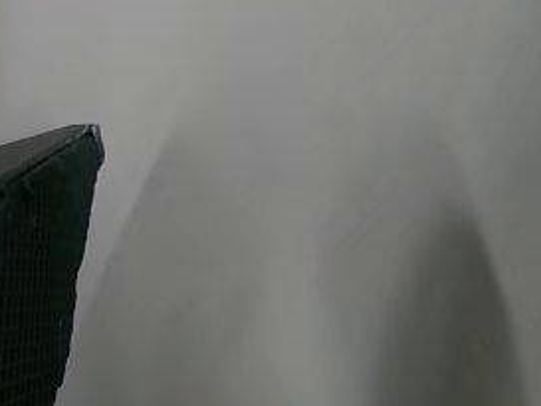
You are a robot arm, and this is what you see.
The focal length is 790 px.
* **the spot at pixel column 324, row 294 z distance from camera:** 12 cm
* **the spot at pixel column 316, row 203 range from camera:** 12 cm
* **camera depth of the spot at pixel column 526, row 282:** 12 cm
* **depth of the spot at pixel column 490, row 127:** 14 cm
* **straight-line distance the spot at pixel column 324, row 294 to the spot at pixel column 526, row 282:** 3 cm
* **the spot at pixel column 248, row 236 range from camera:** 12 cm
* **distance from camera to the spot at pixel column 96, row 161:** 10 cm
